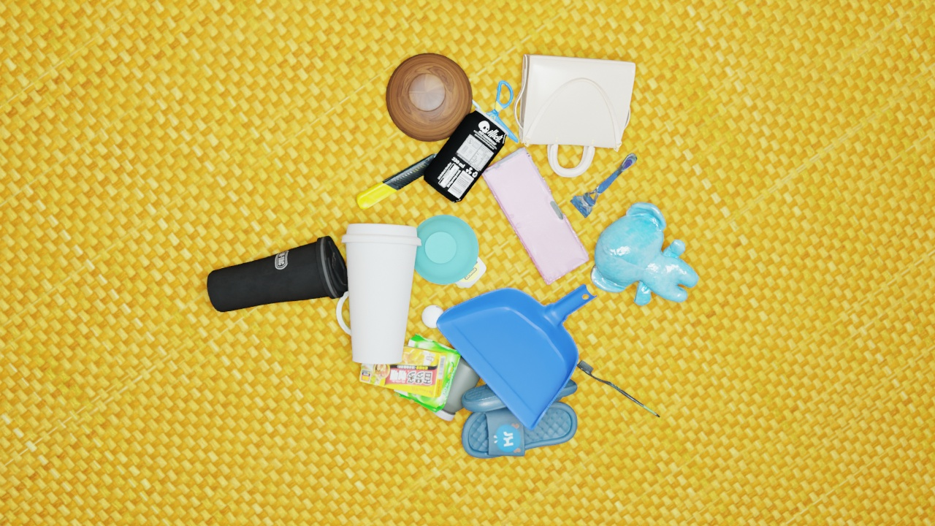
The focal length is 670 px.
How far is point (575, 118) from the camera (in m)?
1.079
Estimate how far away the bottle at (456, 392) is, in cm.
118.0
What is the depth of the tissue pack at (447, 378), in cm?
115.9
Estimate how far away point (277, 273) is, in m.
1.067
